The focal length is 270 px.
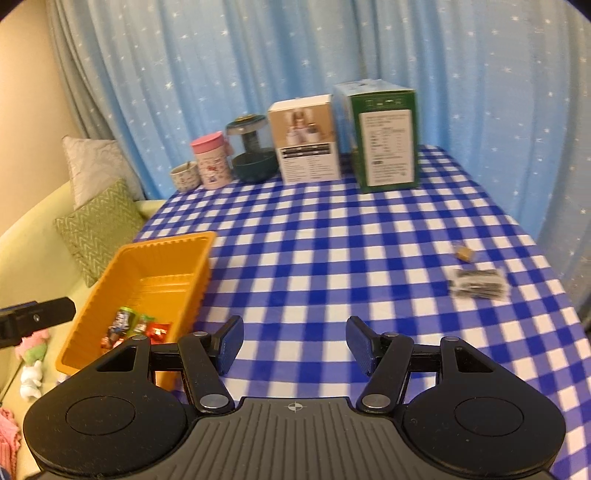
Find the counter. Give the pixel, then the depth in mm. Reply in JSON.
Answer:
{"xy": [332, 259], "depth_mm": 425}

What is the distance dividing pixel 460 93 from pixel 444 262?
0.589 meters

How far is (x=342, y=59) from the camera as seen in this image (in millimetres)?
599

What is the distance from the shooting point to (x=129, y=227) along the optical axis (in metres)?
1.159

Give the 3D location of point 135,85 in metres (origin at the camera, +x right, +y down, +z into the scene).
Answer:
(-0.740, -0.789, 0.947)

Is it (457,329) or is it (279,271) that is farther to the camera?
(279,271)

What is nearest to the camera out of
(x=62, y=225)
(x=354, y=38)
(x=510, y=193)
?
(x=354, y=38)

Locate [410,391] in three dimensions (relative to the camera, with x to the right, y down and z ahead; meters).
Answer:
(0.113, 0.132, 0.229)

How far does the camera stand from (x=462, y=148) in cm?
70.7

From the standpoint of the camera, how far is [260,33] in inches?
25.78

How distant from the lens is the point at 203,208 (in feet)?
2.123

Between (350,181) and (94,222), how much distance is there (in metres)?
1.127

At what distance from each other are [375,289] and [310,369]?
5.57 inches

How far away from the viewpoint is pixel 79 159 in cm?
100.4

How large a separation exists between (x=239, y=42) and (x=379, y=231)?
30.71 inches

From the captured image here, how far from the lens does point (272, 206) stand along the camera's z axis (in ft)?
1.915

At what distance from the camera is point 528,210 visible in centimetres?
72.2

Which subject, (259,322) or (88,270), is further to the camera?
(88,270)
